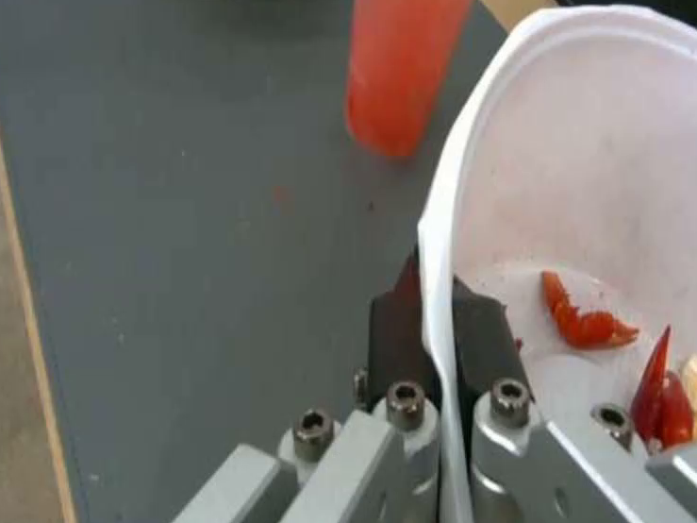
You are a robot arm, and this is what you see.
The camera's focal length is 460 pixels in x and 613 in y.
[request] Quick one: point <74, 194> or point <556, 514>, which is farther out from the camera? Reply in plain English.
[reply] Point <74, 194>.
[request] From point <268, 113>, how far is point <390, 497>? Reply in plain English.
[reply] Just about 0.262 meters.
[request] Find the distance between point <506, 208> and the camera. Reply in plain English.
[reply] Somewhere near 0.197 meters.
